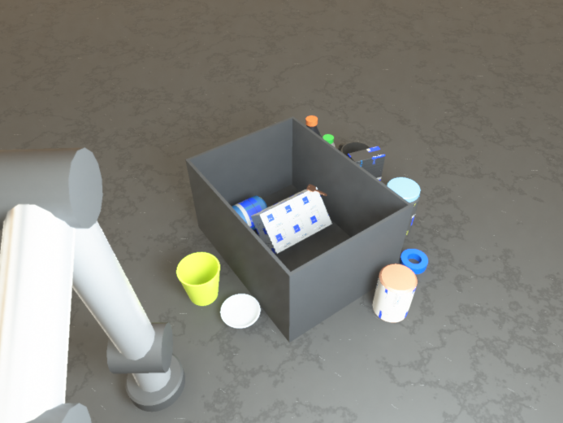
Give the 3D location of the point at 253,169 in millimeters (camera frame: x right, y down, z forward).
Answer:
(-73, -107, 1141)

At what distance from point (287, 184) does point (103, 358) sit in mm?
638

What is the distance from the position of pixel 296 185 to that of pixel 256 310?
1.353 feet

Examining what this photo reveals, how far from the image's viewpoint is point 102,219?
1180mm

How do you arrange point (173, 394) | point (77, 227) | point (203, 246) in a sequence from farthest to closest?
point (203, 246) > point (173, 394) > point (77, 227)

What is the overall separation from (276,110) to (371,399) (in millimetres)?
1018

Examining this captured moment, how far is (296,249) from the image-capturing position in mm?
1096

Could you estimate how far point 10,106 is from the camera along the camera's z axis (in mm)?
1594

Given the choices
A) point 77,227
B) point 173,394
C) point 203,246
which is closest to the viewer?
point 77,227

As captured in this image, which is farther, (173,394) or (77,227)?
(173,394)

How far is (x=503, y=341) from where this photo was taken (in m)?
0.922

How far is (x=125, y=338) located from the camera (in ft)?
2.172

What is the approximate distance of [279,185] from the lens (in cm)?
124.0

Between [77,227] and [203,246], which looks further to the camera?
[203,246]

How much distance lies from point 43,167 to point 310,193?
729 mm

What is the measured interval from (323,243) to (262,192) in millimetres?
229

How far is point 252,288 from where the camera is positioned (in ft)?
3.219

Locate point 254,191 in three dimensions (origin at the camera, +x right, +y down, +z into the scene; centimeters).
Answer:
(-7.2, -5.3, 119.4)

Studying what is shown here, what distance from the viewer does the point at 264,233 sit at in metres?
1.045

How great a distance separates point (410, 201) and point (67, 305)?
2.639 ft

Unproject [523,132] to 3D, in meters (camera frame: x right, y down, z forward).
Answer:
(0.769, -0.252, 1.444)

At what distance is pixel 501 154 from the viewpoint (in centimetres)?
136.4
